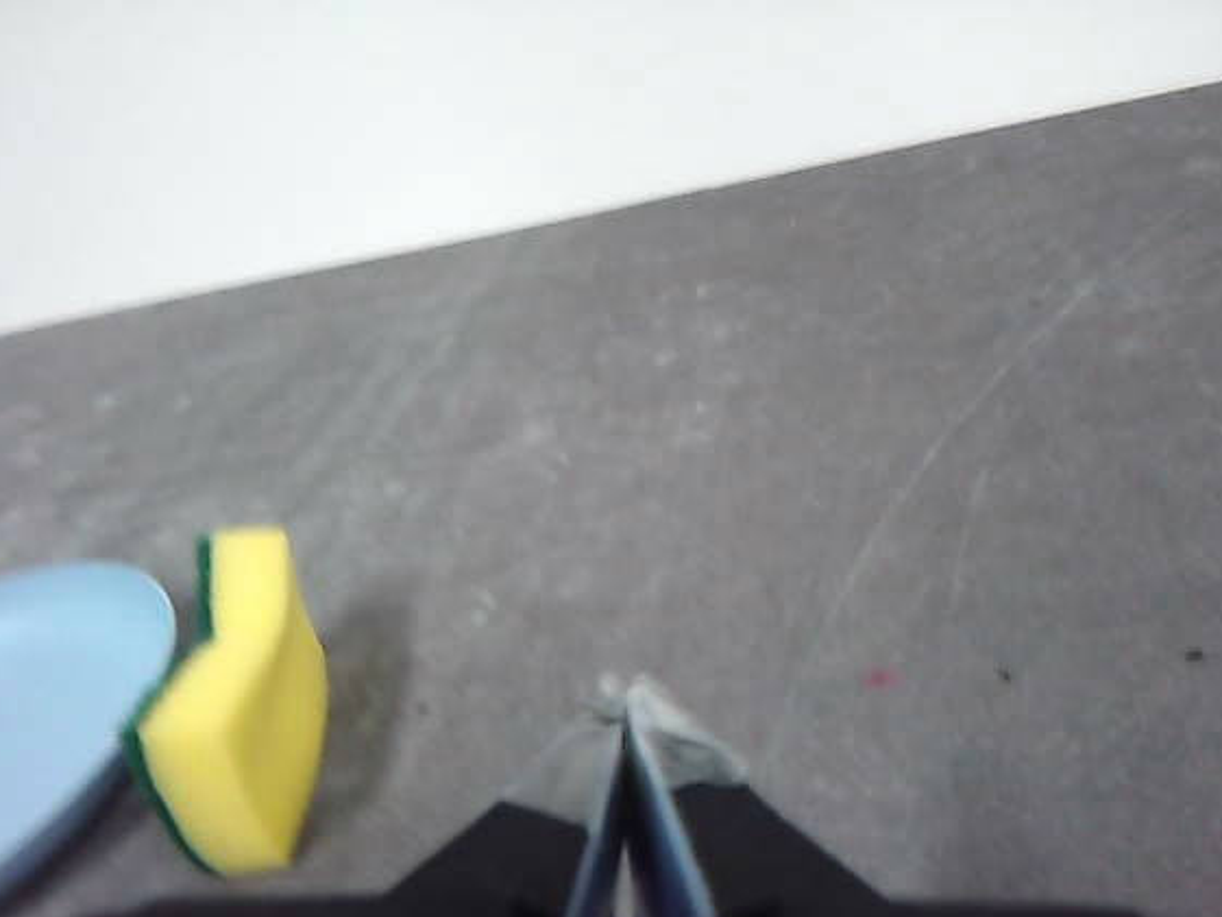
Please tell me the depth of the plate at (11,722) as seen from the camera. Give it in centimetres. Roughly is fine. Roughly 39 centimetres.
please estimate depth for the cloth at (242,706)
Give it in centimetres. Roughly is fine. Roughly 29 centimetres.
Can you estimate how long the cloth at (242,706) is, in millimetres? Roughly 110 millimetres.
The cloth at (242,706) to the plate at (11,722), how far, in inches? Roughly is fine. Roughly 7 inches.
